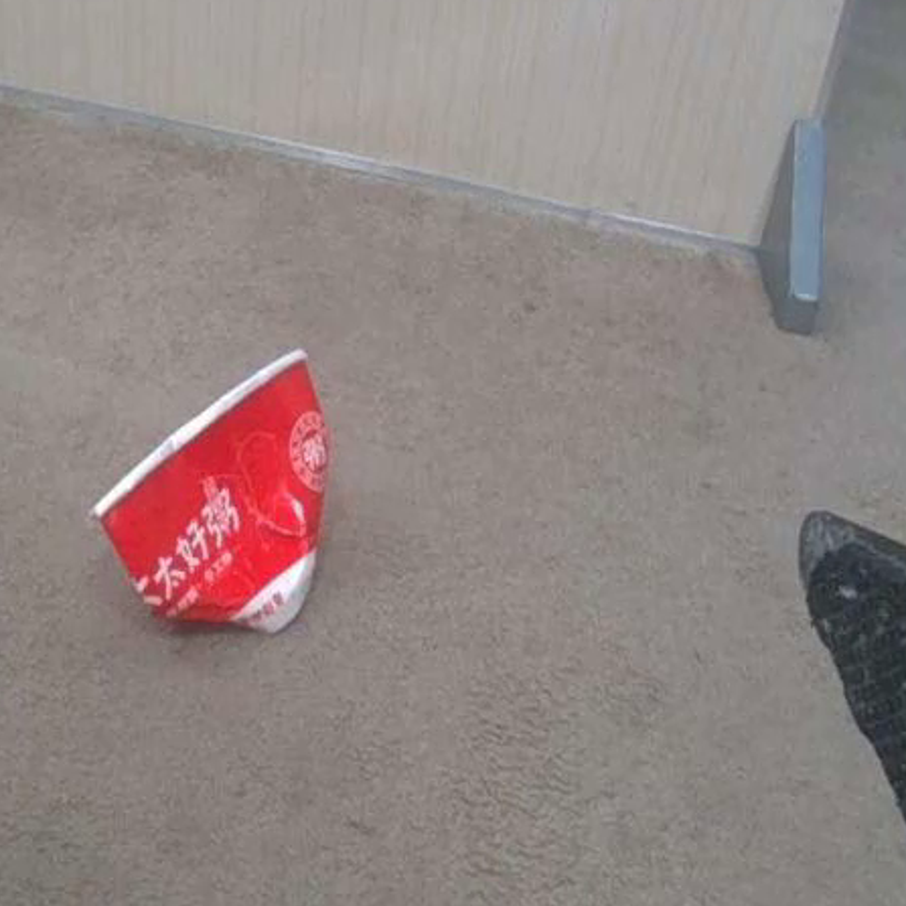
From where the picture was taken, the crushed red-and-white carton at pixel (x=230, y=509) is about 57.6 cm away.
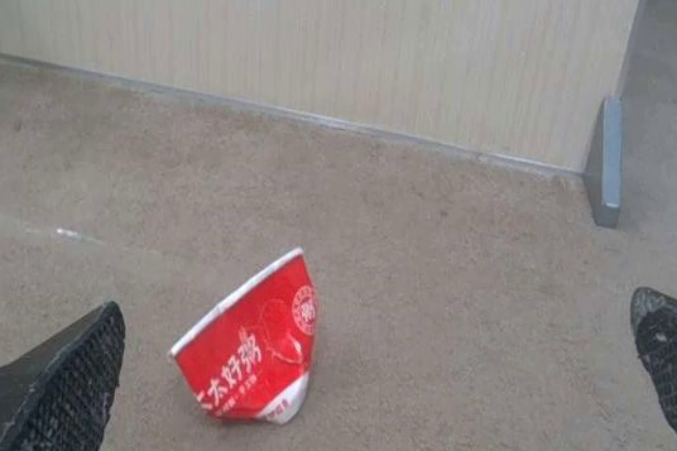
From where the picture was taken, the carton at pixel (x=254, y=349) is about 58.2 cm away.
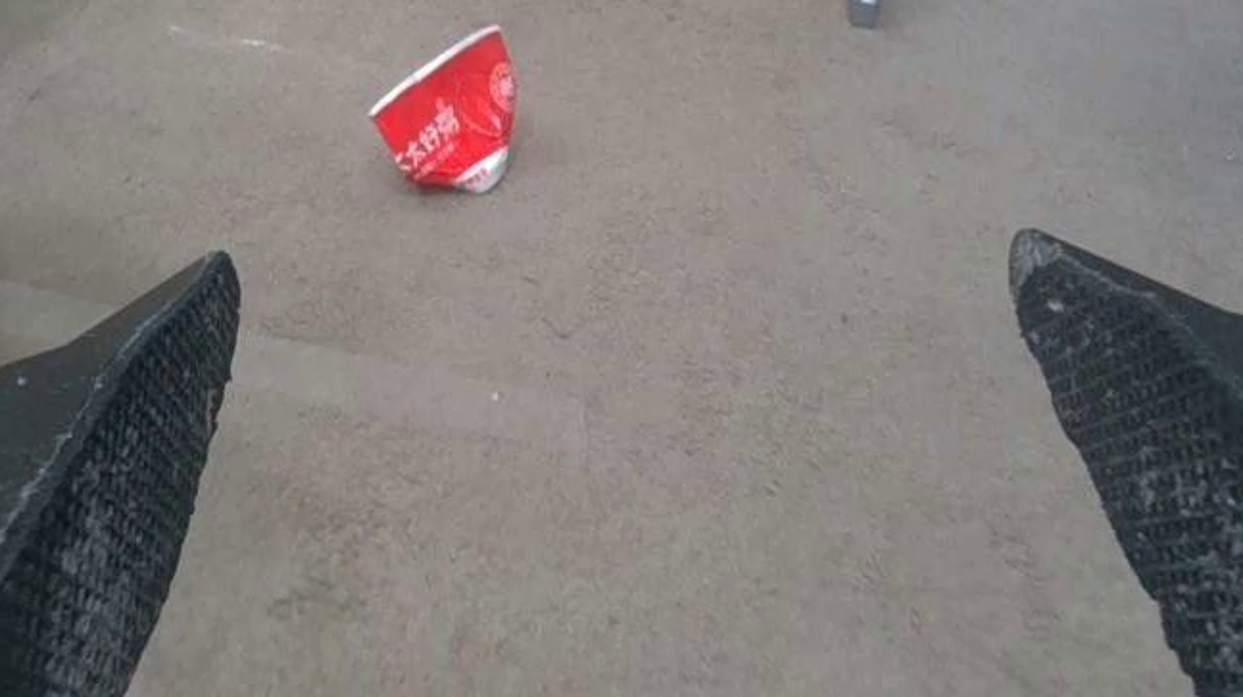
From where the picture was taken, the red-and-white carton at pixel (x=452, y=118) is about 89.1 cm away.
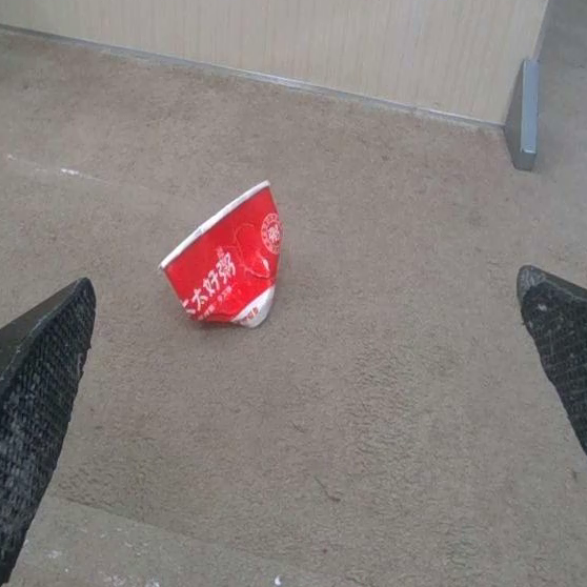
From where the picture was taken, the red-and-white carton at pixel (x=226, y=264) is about 57.5 cm away.
